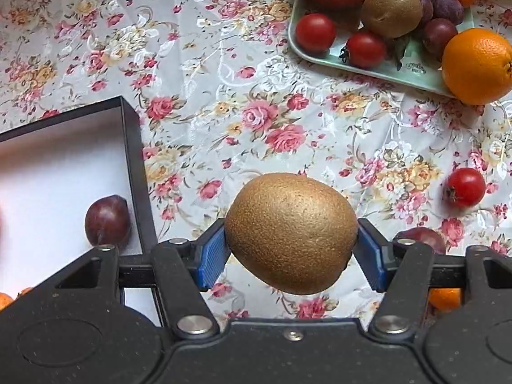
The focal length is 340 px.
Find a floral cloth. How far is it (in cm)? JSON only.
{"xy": [211, 44], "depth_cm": 27.3}
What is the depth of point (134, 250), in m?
0.218
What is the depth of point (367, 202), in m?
0.246
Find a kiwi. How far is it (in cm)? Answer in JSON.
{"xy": [292, 232], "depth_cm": 11.9}
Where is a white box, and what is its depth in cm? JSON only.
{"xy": [45, 152], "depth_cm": 22.6}
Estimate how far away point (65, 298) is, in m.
0.059
